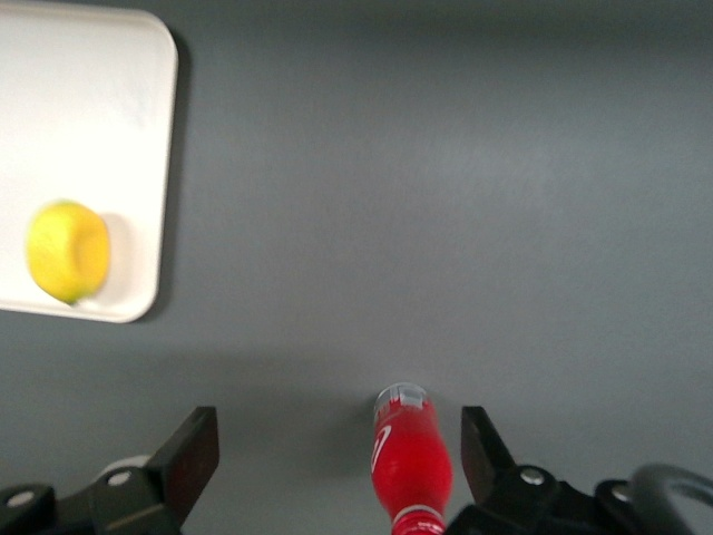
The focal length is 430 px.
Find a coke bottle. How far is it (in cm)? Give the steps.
Position in the image: (410, 459)
Opposite edges: (371, 459), (450, 459)
Size in the image = 450 − 371 = 79 px
Actual size ≈ 5.1 cm
Distance = focal length × actual size / size in the image = 430 × 5.1 / 79 = 27.8 cm
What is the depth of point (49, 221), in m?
0.33
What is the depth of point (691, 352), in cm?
36.9
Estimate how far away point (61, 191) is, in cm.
38.0
